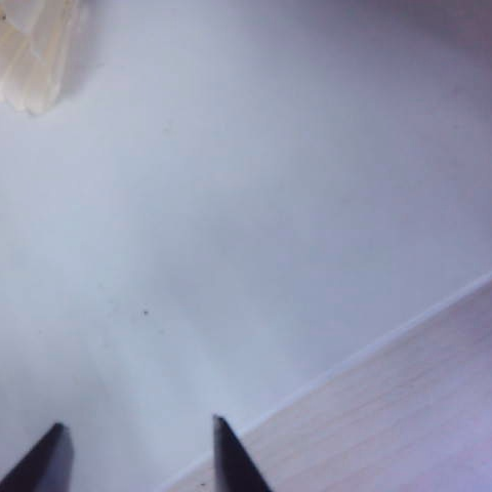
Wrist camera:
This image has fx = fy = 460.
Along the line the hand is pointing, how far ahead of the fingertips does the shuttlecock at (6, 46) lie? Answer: 16.1 cm.
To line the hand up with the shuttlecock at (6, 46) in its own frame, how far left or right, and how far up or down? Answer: Left: 7.3 cm, then up: 5.6 cm.
